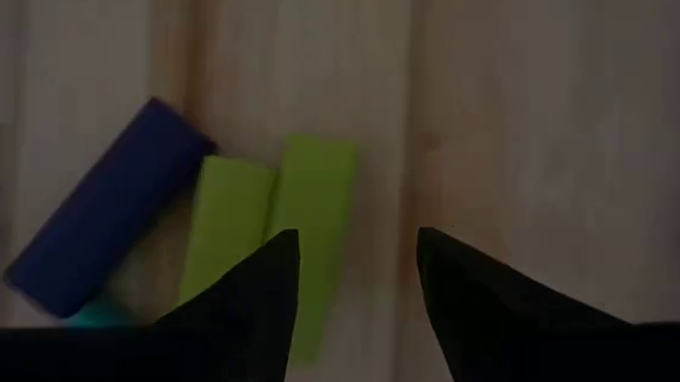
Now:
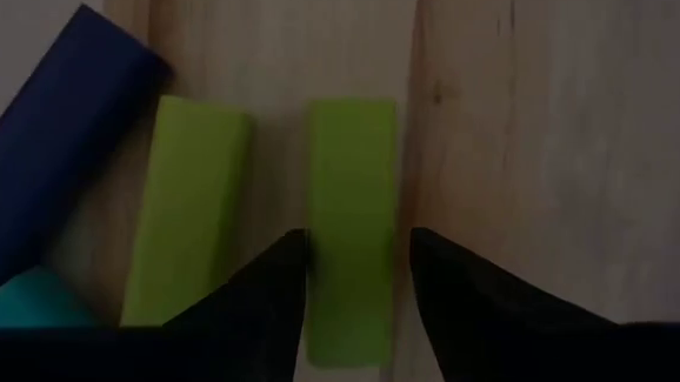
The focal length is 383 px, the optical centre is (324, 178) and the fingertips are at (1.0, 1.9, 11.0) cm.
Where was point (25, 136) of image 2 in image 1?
[96, 201]
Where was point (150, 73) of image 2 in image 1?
[200, 151]
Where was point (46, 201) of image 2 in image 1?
[109, 249]
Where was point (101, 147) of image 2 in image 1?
[155, 204]
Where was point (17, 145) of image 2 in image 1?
[89, 207]
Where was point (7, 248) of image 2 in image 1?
[77, 287]
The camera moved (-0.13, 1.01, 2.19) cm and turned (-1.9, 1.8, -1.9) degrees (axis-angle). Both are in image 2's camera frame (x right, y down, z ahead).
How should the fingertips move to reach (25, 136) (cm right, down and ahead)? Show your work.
Match in image 1: (96, 201)
Lens distortion: small
Without the rotation = (96, 201) rotated by (1.9, -1.8, 1.9) degrees = (79, 181)
Shift in x = 79 - 25 = 54 px
Pixels from centre = 79 - 324 = -245 px
Depth = (focal length × move right - pixels from centre × move ahead) / shift = (383 × (-0.13) - (-245) × 2.19) / 54 = (-49.79 - (-536.55)) / 54 = 486.76 / 54 = 9.0 cm
Right of the camera ≈ -7.2 cm
Down from the camera ≈ -1.0 cm
Offset = (right, down, depth) - fingertips = (-7.2, -1.0, 9.0) - (1.0, 1.9, 11.0) = (-8.2, -2.9, -2.0) cm
Between the fingers? no
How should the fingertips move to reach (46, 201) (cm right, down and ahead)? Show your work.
Match in image 1: (109, 249)
Lens distortion: small
Without the rotation = (109, 249) rotated by (1.9, -1.8, 1.9) degrees = (92, 230)
Shift in x = 92 - 46 = 46 px
Pixels from centre = 92 - 324 = -232 px
Depth = (focal length × move right - pixels from centre × move ahead) / shift = (383 × (-0.13) - (-232) × 2.19) / 46 = (-49.79 - (-508.08)) / 46 = 458.29 / 46 = 10.0 cm
Right of the camera = (x - centre x) × depth / focal length = (46 - 324) × 10.0 / 383 = -7.3 cm
Down from the camera = (y - centre y) × depth / focal length = (201 - 178) × 10.0 / 383 = 0.6 cm
Offset = (right, down, depth) - fingertips = (-7.3, 0.6, 10.0) - (1.0, 1.9, 11.0) = (-8.3, -1.3, -1.0) cm
Between the fingers? no
